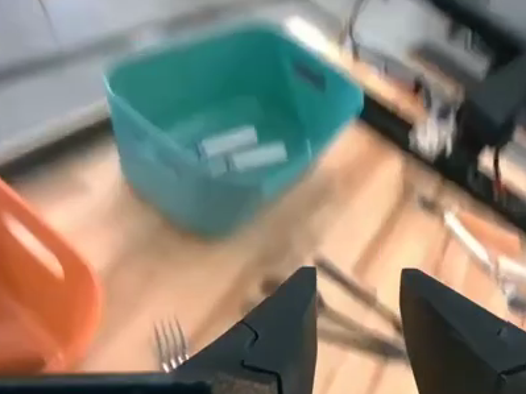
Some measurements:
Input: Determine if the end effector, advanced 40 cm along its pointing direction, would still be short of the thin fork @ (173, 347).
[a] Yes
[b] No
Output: [b] No
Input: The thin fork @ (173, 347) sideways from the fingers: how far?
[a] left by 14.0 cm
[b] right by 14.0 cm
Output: [a] left by 14.0 cm
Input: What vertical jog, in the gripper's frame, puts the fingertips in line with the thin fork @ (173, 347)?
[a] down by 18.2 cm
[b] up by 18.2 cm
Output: [a] down by 18.2 cm
